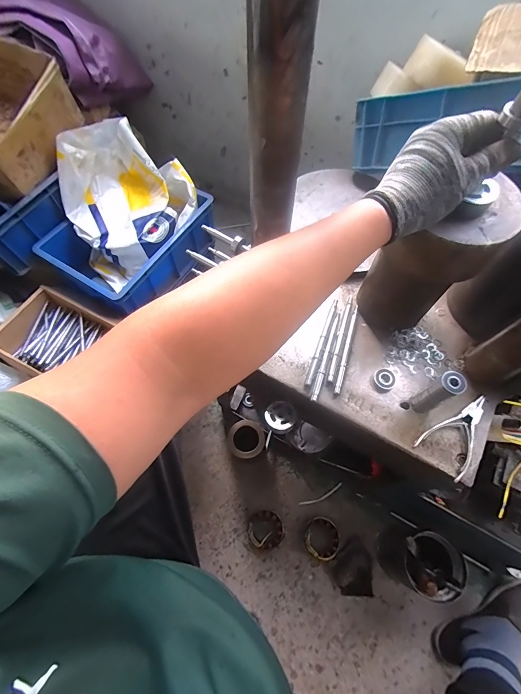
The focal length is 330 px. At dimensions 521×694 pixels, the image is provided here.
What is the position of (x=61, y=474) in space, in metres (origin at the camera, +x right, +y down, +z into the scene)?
(-0.111, 0.072, 0.184)

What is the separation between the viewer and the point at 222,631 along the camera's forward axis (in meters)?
0.334

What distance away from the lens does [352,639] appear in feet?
2.363

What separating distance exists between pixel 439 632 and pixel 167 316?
0.930m

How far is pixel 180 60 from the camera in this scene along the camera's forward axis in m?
0.980

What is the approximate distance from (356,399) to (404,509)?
48.2cm

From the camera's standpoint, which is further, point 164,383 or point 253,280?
point 253,280

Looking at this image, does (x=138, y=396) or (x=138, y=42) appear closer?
(x=138, y=396)

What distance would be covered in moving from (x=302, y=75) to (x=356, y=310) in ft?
1.096

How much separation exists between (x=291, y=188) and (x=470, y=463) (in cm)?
45.4

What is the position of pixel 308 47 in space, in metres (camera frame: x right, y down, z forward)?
(0.045, -0.278, 0.305)

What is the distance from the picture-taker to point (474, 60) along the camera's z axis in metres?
0.501

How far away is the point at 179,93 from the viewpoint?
1070 millimetres

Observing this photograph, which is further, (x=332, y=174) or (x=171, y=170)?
(x=171, y=170)

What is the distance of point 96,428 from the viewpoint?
0.654ft

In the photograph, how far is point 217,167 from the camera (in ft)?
3.989

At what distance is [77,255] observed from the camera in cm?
90.6

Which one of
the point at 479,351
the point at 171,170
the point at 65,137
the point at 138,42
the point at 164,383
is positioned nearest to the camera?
the point at 164,383

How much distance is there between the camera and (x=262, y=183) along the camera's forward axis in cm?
43.1

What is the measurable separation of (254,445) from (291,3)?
715mm

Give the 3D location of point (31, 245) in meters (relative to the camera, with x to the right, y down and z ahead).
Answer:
(-0.573, -0.253, 0.821)

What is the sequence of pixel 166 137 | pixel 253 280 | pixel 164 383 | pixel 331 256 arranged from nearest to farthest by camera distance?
pixel 164 383 → pixel 253 280 → pixel 331 256 → pixel 166 137

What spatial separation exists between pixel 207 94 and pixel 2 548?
1222mm
